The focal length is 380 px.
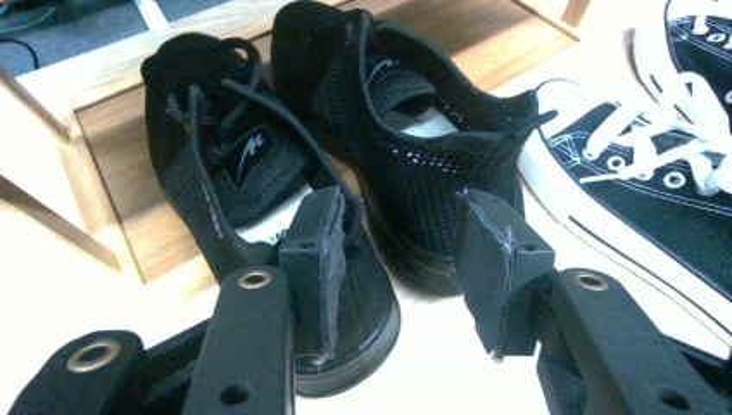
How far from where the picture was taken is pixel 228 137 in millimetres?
201

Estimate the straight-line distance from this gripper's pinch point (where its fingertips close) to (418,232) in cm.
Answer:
8.5

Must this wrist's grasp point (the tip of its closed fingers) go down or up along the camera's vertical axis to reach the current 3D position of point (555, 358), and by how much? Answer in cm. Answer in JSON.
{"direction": "down", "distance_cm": 2.1}

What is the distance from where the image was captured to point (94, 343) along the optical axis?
2.29 inches

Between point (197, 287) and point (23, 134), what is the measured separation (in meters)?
0.217

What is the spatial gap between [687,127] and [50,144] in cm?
45.0

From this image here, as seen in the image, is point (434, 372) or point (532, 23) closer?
point (434, 372)

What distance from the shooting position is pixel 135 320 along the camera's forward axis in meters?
0.220

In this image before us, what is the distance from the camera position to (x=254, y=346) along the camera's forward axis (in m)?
0.056

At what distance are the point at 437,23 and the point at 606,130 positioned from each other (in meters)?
0.213

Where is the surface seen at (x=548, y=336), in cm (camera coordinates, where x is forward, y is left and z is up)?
(7.2, -3.5, -2.5)

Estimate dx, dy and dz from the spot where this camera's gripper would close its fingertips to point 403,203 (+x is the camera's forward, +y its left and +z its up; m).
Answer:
(0.078, -0.009, 0.010)

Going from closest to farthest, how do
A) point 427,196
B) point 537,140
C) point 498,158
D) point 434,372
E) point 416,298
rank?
point 498,158
point 427,196
point 434,372
point 416,298
point 537,140

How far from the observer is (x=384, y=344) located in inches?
8.10

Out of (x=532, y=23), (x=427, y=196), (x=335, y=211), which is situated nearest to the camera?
(x=335, y=211)

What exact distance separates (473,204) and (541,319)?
32 millimetres

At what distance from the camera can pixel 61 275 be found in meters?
0.245

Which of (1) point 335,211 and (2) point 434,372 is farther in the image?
(2) point 434,372

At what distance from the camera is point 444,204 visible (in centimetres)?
18.1

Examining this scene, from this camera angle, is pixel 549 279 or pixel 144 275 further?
pixel 144 275

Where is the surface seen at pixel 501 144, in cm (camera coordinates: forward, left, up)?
(15.7, -5.7, 2.7)

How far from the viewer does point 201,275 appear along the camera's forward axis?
23.4cm

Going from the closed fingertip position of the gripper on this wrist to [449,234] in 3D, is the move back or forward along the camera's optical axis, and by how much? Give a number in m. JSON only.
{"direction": "forward", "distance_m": 0.074}

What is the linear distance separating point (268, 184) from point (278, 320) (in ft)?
0.487

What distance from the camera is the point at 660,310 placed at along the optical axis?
0.760 ft

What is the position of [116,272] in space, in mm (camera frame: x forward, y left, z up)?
(233, 156, -40)

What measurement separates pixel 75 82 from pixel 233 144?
0.231 metres
